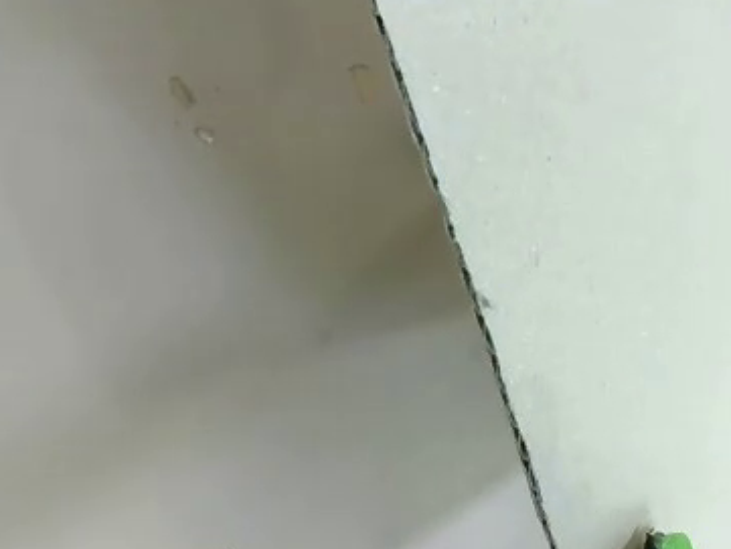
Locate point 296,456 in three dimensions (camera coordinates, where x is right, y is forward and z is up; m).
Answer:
(-0.025, 0.254, -0.064)

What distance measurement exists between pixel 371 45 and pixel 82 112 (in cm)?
9.3

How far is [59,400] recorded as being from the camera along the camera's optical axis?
212 mm

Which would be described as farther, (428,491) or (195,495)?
(428,491)

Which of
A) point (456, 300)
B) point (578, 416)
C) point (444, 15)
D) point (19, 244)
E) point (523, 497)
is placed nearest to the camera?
point (444, 15)

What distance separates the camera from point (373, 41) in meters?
0.23

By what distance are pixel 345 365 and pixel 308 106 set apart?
0.295 ft

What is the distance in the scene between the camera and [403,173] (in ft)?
0.81

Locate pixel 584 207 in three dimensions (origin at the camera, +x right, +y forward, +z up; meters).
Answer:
(0.034, 0.111, 0.011)

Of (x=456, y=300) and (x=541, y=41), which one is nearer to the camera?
(x=541, y=41)

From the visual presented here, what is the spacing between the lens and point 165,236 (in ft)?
0.71

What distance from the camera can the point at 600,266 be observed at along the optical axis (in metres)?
0.12

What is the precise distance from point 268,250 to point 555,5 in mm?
147

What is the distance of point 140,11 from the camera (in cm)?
19.6

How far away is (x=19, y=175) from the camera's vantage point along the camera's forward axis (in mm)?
192

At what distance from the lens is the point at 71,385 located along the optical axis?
0.698 feet

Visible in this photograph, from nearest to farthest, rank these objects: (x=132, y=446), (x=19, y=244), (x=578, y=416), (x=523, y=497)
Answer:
1. (x=578, y=416)
2. (x=19, y=244)
3. (x=132, y=446)
4. (x=523, y=497)

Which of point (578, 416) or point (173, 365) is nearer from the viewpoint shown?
point (578, 416)

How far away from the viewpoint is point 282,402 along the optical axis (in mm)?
247

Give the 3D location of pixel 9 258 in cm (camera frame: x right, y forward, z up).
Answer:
(-10.3, 19.6, 0.6)

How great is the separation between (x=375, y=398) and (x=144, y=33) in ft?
0.49

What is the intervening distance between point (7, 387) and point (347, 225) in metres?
0.12
